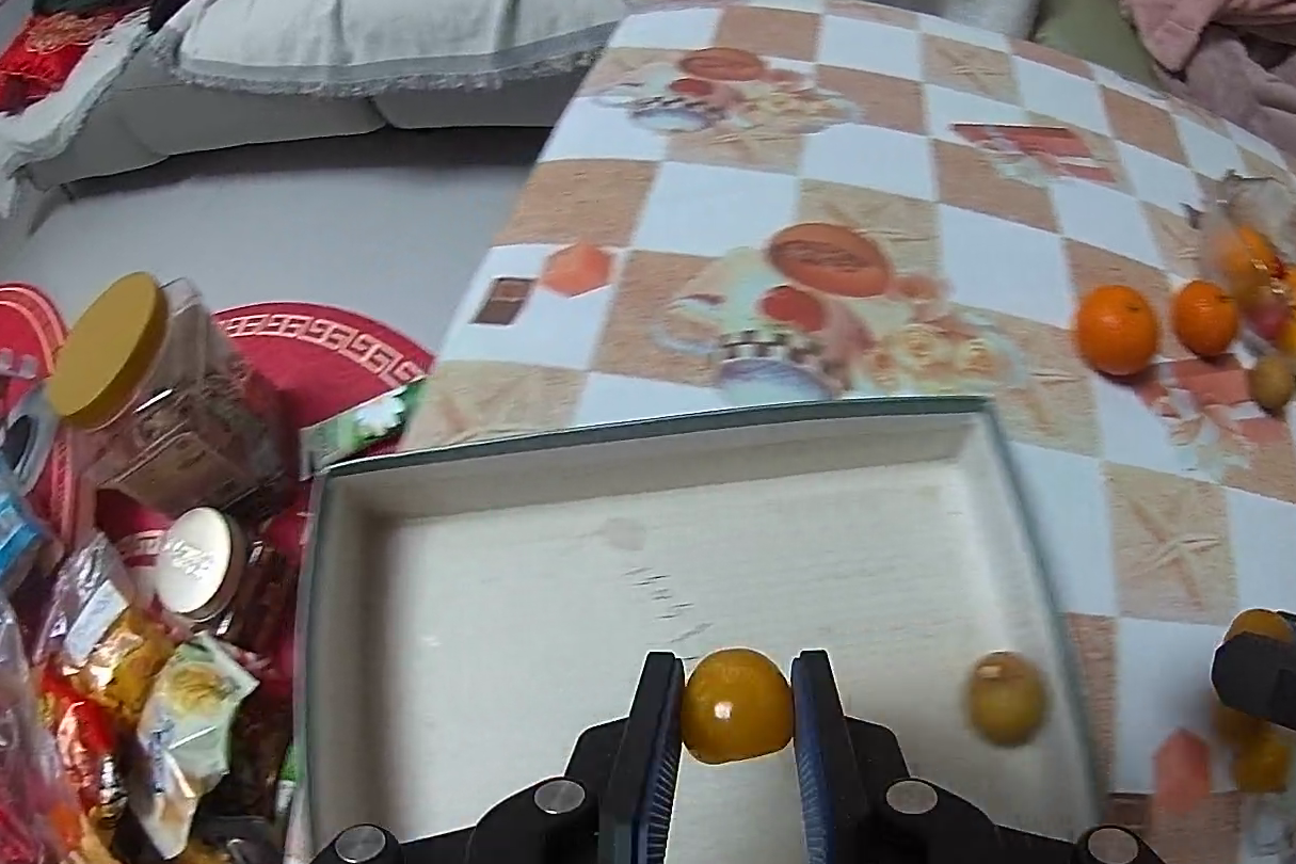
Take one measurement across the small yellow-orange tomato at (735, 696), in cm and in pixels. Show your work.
Physical span: about 2.1 cm
Endpoints: (732, 648), (740, 761)
Apparent span = sqrt((740 - 732)^2 + (761 - 648)^2) = 113 px
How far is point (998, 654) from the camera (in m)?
0.180
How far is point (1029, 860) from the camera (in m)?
0.070
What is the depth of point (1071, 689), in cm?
16.4
